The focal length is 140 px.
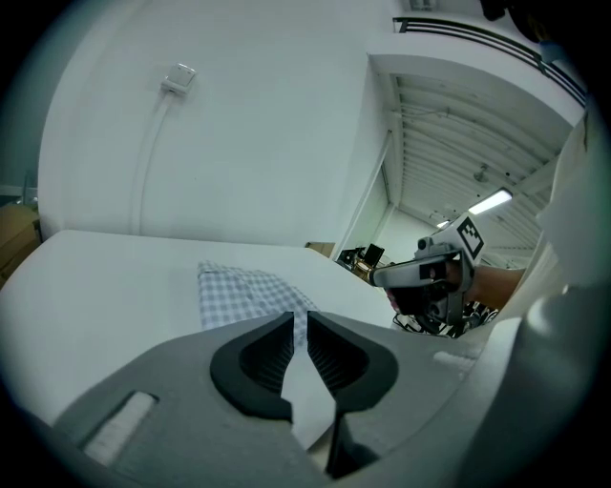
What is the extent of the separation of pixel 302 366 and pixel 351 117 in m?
1.43

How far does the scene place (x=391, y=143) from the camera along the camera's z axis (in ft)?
5.96

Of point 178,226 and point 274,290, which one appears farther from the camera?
point 178,226

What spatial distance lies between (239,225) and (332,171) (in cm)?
80.5

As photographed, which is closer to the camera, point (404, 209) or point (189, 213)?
point (189, 213)

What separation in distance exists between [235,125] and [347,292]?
0.78 m

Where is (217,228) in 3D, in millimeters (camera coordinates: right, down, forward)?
(-369, -61, 576)

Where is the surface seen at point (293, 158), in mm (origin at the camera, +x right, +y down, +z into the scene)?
(-45, -451, 713)

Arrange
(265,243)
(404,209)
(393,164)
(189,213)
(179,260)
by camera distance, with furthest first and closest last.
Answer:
(404,209) → (393,164) → (265,243) → (189,213) → (179,260)

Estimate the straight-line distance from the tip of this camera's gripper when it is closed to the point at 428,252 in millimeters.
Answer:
213

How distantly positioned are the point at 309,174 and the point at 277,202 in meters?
0.29

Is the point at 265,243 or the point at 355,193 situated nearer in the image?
the point at 265,243

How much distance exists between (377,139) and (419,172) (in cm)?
192.5

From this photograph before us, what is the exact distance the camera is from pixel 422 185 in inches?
109.97

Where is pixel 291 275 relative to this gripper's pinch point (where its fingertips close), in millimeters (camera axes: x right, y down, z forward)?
(-44, 65, 385)

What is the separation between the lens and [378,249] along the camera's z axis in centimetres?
367.3

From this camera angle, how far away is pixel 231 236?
65.1 centimetres

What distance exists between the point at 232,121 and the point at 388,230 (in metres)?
5.29

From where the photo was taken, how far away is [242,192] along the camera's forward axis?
59.3 centimetres

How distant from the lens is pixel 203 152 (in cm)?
39.8

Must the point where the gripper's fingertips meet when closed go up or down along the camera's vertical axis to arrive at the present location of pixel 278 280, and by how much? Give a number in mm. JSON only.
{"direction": "down", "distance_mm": 48}

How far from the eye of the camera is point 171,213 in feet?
1.32

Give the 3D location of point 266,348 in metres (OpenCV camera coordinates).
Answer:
(-0.019, 0.059, 0.068)

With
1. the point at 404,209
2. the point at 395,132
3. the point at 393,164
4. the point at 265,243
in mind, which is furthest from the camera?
the point at 404,209

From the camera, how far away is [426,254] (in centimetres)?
19.0

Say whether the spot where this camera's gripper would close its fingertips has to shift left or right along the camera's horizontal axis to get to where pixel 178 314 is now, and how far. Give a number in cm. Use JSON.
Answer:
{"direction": "left", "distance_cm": 22.7}

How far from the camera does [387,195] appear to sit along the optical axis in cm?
399.1
